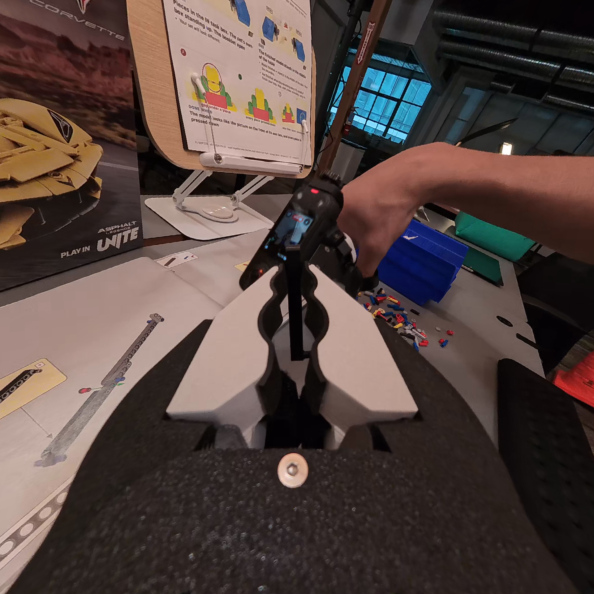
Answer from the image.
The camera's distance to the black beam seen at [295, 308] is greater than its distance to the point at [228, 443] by 88 mm.
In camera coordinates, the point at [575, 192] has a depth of 208 mm.
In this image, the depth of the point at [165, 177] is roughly 2285 mm.
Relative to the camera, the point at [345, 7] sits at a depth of 4384 mm.
